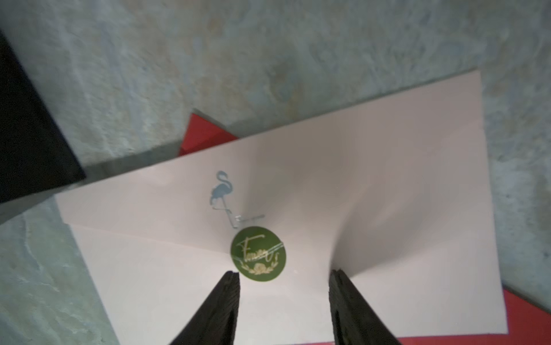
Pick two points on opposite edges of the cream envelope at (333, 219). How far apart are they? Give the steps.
Actual size ~ 23.9 cm
Endpoints: (80, 247), (491, 202)
Size in pixels = sqrt((491 - 80)**2 + (247 - 202)**2) = 413 px
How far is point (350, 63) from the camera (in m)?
0.08
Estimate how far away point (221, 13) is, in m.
0.09
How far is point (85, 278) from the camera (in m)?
0.14
